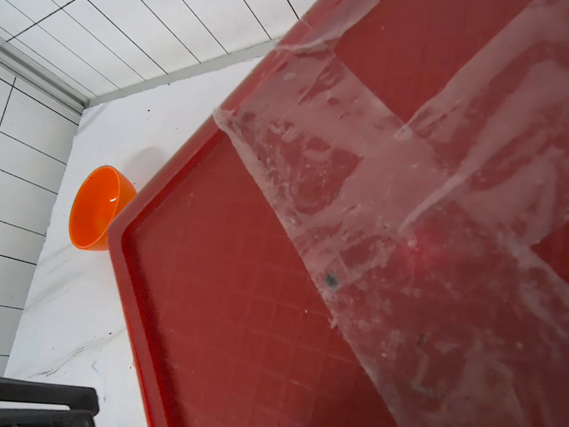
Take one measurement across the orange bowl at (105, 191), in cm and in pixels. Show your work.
Real span: about 11.2 cm
Edges: (78, 248), (118, 171)
Apparent span = sqrt((118 - 78)^2 + (248 - 171)^2) = 87 px
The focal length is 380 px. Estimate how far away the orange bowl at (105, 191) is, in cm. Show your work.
Depth = focal length * real span / apparent span = 380 * 11.2 / 87 = 48.9 cm
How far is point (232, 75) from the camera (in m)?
0.503
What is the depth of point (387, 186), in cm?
11.3
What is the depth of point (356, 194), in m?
0.118
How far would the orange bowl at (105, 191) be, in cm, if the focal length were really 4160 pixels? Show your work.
Depth = focal length * real span / apparent span = 4160 * 11.2 / 87 = 535.5 cm
